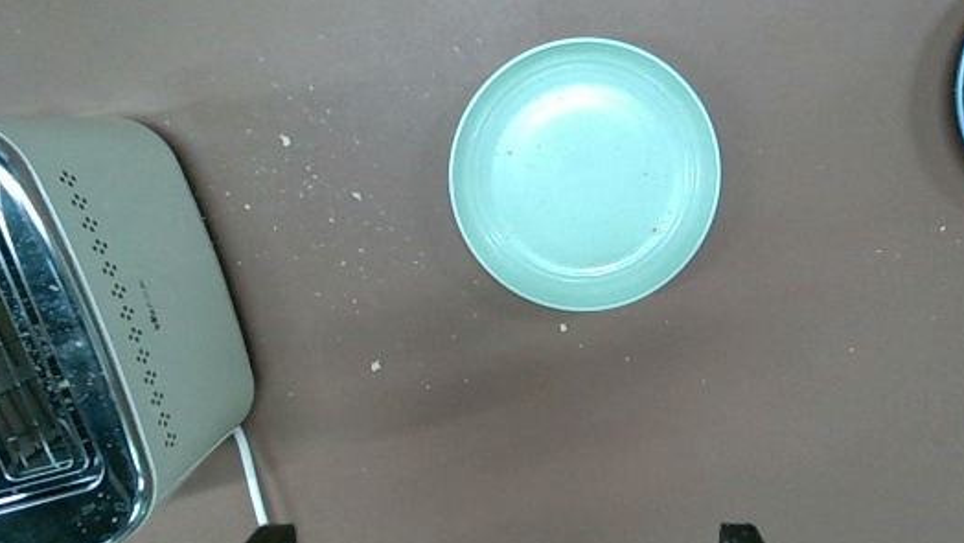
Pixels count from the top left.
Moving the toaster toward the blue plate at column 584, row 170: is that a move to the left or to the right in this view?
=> Right.
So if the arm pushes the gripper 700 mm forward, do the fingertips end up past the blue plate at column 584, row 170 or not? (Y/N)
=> Y.
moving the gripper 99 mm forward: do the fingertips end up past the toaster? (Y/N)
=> N.
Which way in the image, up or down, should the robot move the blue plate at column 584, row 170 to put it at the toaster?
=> Down.
